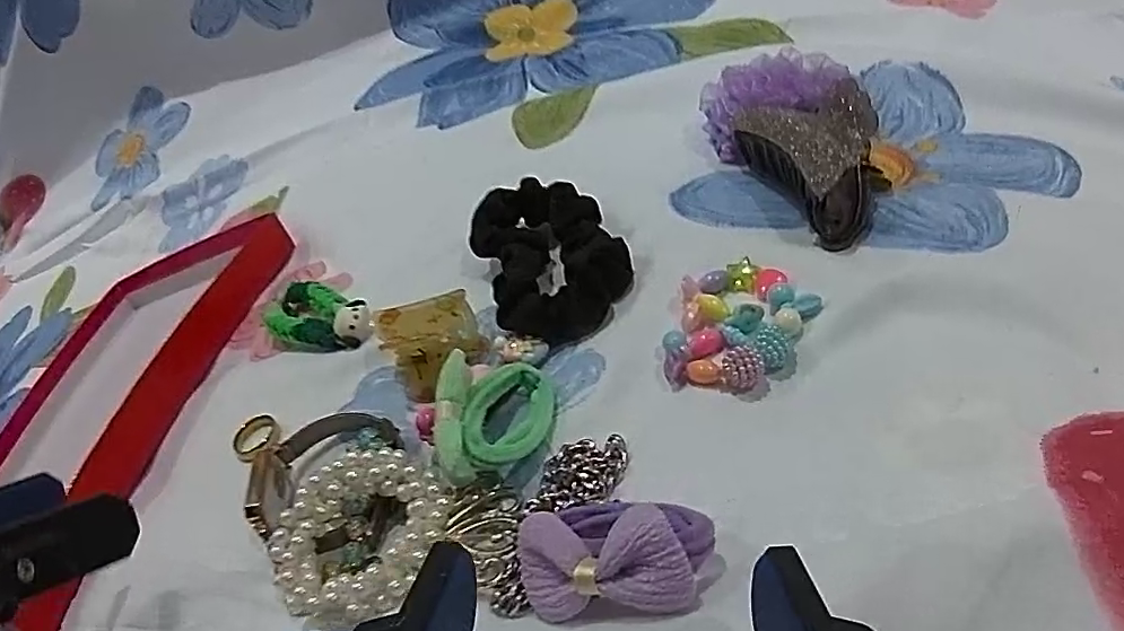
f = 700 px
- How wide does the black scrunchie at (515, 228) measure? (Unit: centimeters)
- 5.0 cm.
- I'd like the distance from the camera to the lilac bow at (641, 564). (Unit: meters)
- 0.157 m.
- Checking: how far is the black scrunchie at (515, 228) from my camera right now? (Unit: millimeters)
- 294 mm.
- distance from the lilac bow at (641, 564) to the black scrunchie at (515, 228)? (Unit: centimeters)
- 18.1 cm.
